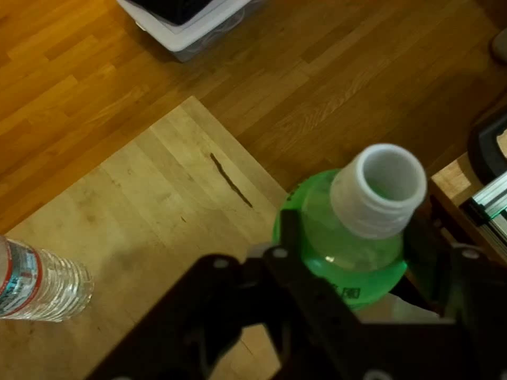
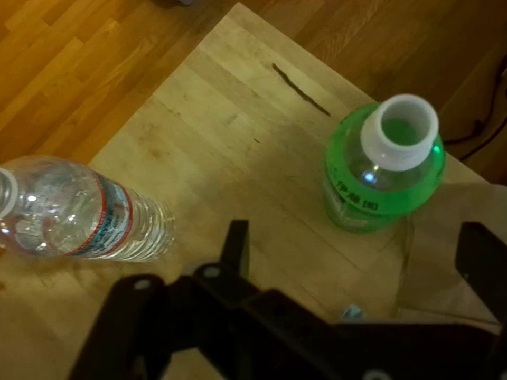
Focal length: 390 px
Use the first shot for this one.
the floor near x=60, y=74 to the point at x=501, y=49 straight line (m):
1.8
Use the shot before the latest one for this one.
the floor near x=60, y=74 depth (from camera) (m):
1.6
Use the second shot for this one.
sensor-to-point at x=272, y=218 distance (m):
0.4
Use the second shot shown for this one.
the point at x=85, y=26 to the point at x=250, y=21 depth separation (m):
1.1
